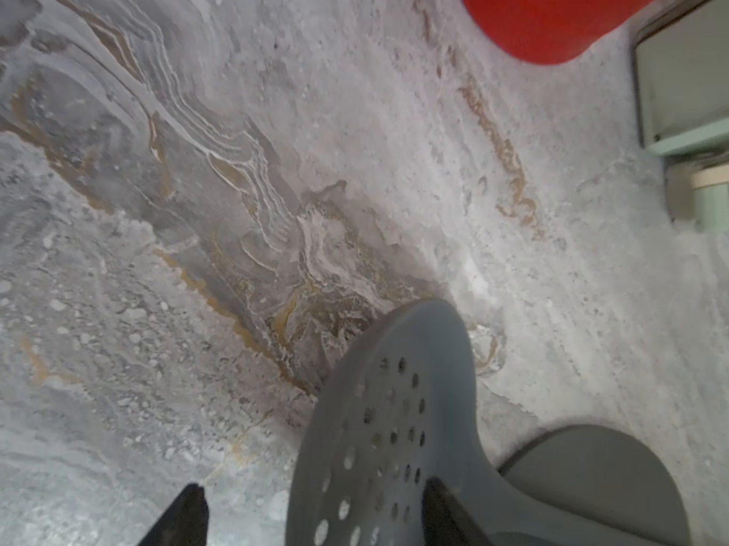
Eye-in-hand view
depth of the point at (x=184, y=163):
12 centimeters.
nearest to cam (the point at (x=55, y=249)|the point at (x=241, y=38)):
The point at (x=55, y=249).
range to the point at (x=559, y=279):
17 centimeters.
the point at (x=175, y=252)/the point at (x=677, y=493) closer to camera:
The point at (x=175, y=252).
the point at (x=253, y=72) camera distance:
13 centimeters.
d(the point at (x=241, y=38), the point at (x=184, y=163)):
5 centimeters.
